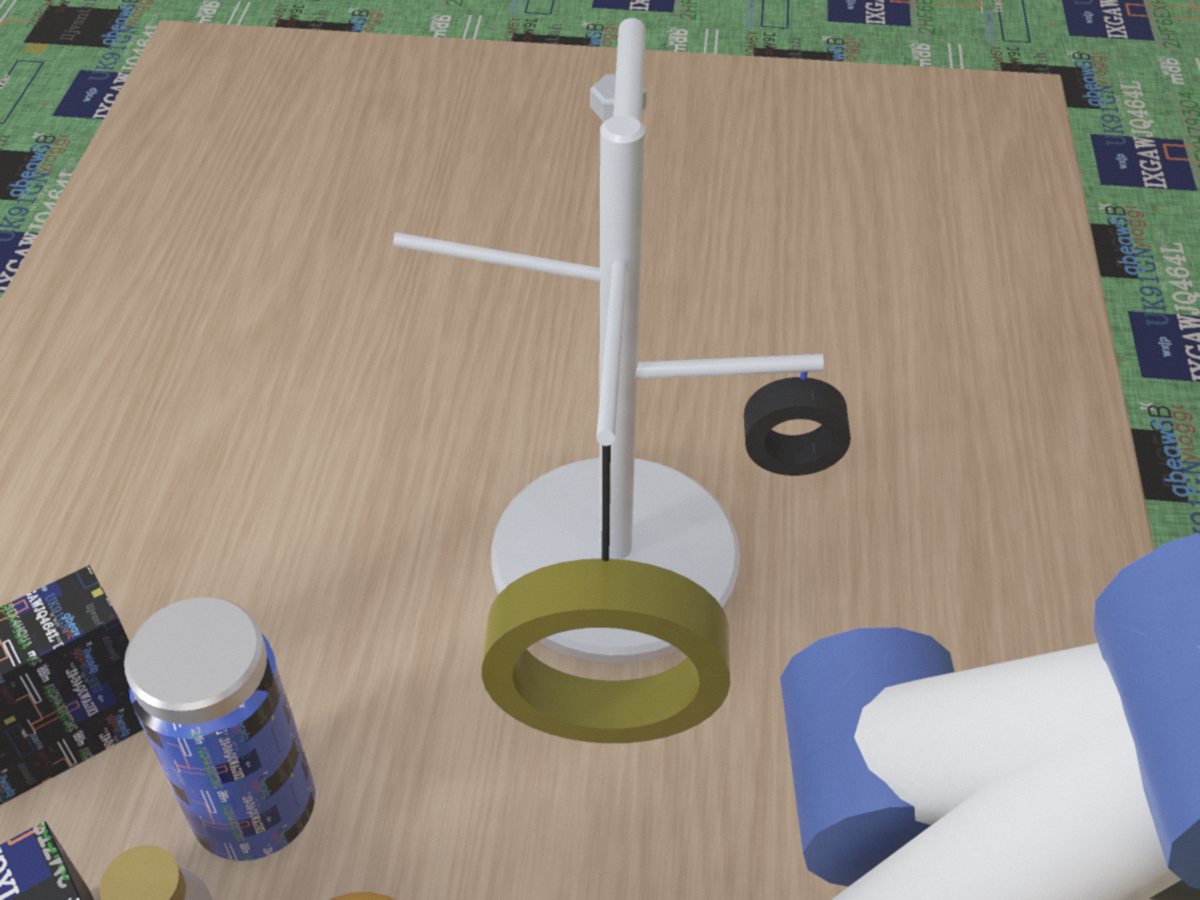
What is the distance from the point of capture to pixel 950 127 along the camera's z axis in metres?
1.047

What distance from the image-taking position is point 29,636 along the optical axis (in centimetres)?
63.4

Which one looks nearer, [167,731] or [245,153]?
[167,731]

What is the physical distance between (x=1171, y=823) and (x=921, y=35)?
86.52 inches

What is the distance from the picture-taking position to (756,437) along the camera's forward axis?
666mm

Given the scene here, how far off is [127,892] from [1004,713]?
1.156ft

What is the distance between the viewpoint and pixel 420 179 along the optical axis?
100.4 centimetres

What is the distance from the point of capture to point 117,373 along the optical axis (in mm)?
874

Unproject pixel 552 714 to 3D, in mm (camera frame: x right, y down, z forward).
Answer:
(-20, 112, 592)

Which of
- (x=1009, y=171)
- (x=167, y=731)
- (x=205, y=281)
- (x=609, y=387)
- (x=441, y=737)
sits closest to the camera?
(x=609, y=387)

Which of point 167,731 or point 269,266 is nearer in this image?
point 167,731

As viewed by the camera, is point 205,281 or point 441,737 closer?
point 441,737

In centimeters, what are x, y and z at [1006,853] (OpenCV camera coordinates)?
(10.1, 10.1, 34.8)

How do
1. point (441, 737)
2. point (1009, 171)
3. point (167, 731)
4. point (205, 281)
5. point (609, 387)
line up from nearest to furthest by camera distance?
1. point (609, 387)
2. point (167, 731)
3. point (441, 737)
4. point (205, 281)
5. point (1009, 171)

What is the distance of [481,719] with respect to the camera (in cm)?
71.1

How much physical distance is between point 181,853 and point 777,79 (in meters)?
0.725

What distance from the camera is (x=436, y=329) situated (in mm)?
901

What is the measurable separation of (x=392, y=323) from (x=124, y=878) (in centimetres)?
44.3

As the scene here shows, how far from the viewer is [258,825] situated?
633 millimetres

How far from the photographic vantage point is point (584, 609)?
530 mm

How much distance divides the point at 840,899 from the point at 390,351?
55.3cm

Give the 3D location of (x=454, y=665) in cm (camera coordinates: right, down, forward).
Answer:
(-7.6, 11.3, 73.3)

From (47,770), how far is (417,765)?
180 millimetres
